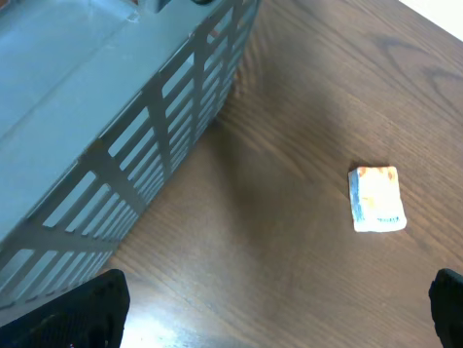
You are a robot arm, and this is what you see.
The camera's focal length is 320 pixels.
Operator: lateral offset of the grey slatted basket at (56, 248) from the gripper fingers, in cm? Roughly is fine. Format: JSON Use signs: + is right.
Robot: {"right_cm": -11}
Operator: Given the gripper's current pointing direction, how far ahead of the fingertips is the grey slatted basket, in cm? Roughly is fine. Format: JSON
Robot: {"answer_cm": 6}
